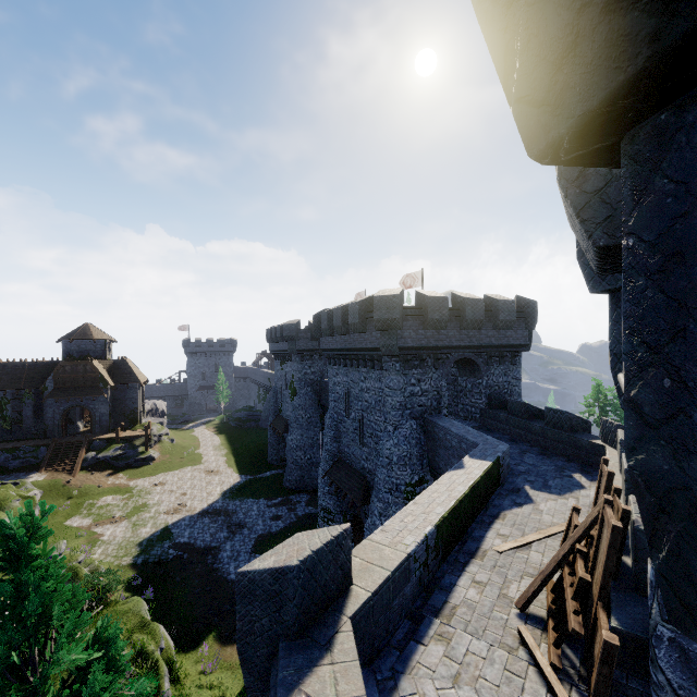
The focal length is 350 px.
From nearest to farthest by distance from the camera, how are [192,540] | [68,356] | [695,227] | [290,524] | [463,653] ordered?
[695,227] → [463,653] → [192,540] → [290,524] → [68,356]

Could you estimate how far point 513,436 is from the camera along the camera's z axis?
18.3m

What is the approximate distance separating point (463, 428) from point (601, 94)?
1646 centimetres

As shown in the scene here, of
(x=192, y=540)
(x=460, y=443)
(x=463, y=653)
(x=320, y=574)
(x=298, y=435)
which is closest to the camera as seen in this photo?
(x=320, y=574)

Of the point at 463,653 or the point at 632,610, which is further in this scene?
the point at 463,653

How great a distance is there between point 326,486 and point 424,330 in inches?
570

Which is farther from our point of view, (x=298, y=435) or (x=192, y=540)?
(x=298, y=435)

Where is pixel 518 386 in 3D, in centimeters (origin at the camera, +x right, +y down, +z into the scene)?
(1099, 242, 2247)

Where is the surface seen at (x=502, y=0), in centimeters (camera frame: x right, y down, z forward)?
(57, -128, 129)

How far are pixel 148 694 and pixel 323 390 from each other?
26233 millimetres

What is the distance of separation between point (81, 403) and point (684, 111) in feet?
175

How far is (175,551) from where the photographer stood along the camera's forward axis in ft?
80.7

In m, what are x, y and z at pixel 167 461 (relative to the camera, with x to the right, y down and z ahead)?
(-22.73, 14.13, 43.69)

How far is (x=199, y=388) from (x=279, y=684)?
82.8 metres

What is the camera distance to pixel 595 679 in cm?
446

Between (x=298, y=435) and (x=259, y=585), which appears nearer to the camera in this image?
(x=259, y=585)

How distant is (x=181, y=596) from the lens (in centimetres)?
2042

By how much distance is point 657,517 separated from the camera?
1.20 metres

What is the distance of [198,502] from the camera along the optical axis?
3228cm

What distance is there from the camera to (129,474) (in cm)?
3900

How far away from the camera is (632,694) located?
459 cm

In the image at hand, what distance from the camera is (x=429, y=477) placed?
1911 cm

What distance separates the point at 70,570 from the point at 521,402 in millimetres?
25446
